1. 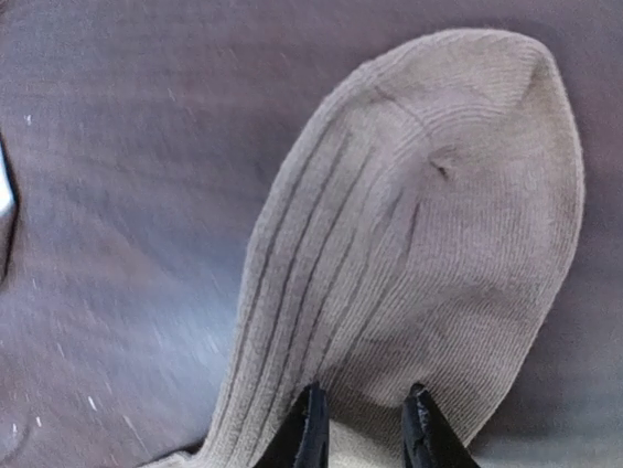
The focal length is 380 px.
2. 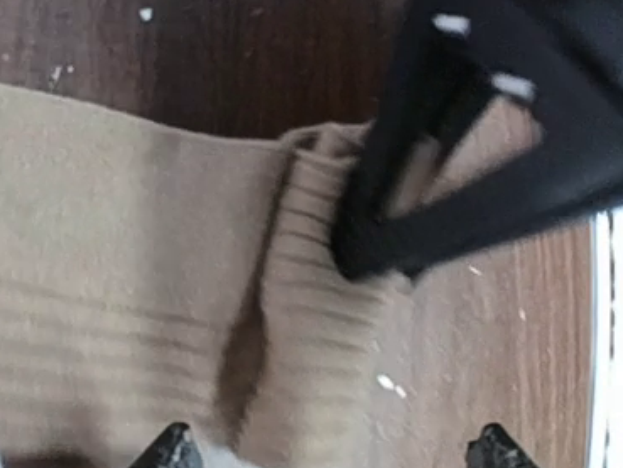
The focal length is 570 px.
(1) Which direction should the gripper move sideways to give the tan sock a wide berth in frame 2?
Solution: right
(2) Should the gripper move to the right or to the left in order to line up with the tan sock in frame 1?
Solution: right
